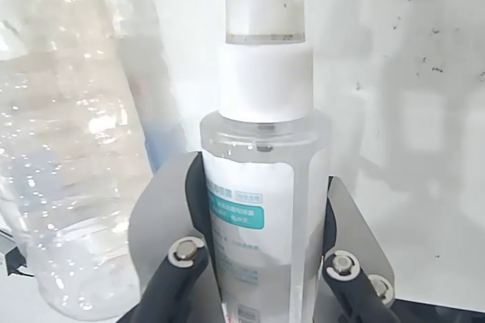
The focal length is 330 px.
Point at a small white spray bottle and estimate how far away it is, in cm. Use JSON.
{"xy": [265, 141], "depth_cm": 8.9}
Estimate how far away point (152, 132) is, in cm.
16.7
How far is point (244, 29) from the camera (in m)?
0.082
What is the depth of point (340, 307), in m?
0.085
